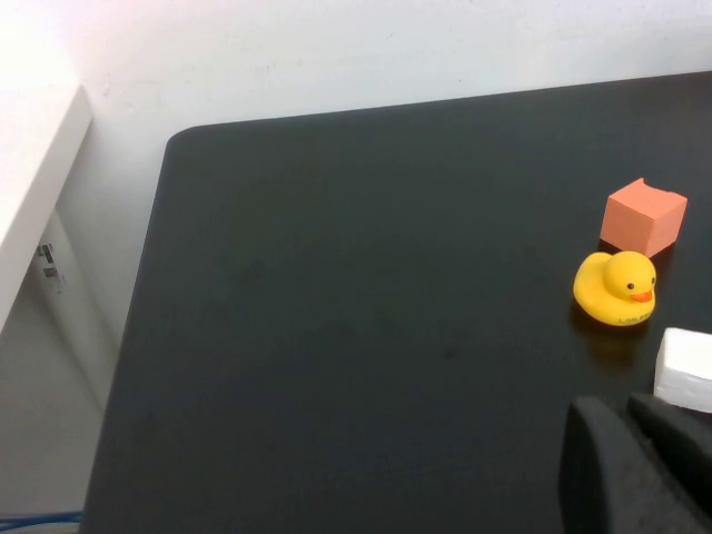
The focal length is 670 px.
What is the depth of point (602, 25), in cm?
66.8
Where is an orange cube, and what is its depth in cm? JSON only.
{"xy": [642, 217], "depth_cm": 46.1}
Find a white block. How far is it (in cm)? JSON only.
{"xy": [685, 368], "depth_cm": 36.9}
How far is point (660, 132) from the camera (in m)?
0.611
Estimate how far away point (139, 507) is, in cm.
34.9
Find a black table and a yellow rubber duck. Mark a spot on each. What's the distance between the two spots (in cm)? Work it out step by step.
Black table: at (367, 324), depth ~ 44.4 cm
Yellow rubber duck: at (615, 289), depth ~ 41.7 cm
Offset in the image plane ~ 15.3 cm
Depth offset = 44.4 - 41.7 = 2.7 cm
Straight-line distance = sqrt(offset in the image plane**2 + depth offset**2) = sqrt(15.3**2 + 2.7**2) = 15.5 cm
